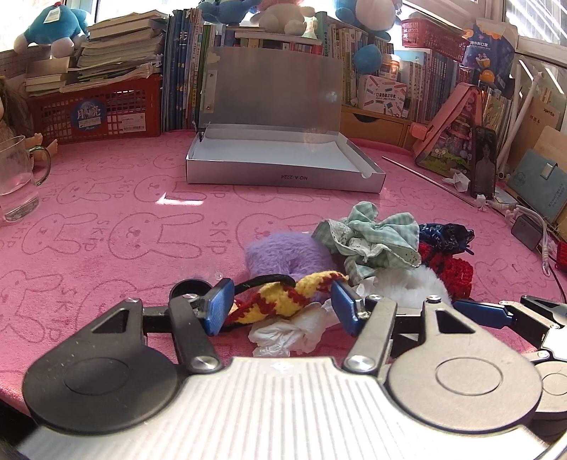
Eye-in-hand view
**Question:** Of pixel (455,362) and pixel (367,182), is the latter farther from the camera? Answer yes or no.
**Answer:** Yes.

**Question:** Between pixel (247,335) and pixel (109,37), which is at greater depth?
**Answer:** pixel (109,37)

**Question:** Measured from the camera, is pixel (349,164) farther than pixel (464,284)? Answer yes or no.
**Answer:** Yes.

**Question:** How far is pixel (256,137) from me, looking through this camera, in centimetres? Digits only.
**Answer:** 54.0

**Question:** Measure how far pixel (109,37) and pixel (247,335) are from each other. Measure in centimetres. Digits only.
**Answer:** 62.8

